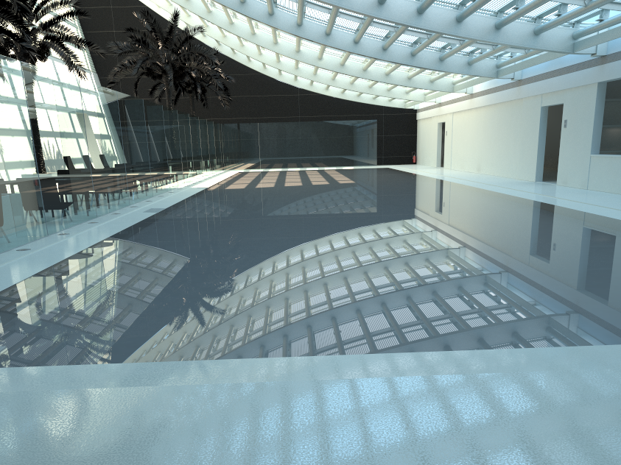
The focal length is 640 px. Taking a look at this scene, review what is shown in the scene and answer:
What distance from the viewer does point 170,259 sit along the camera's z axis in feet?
27.7

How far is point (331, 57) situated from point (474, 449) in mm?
26974

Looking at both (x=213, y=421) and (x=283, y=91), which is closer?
(x=213, y=421)

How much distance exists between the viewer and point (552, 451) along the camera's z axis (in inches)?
106

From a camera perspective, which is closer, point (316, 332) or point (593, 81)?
point (316, 332)

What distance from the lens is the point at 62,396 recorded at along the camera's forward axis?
3.54 m

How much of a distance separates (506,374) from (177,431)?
6.32 ft

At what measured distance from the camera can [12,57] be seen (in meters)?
22.5

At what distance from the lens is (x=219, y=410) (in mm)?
3266

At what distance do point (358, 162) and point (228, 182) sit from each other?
14.5 meters

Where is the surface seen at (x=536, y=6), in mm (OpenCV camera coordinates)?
(4575, -4467, 14059)

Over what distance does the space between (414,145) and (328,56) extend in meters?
14.5

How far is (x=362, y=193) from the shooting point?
19.2 meters

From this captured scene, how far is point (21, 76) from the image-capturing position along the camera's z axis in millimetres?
10497

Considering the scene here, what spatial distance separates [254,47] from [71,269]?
28018 mm

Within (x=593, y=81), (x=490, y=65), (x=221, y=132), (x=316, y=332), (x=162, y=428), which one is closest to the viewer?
(x=162, y=428)

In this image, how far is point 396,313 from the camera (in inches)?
211

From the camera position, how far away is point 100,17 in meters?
40.3

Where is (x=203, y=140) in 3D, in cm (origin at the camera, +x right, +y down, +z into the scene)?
(-498, -420, 3146)

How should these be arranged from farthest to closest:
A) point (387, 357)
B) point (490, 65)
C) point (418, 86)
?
point (418, 86) → point (490, 65) → point (387, 357)

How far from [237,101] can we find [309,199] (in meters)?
25.1

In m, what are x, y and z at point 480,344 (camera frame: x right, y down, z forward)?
(1.19, 0.77, 4.41)
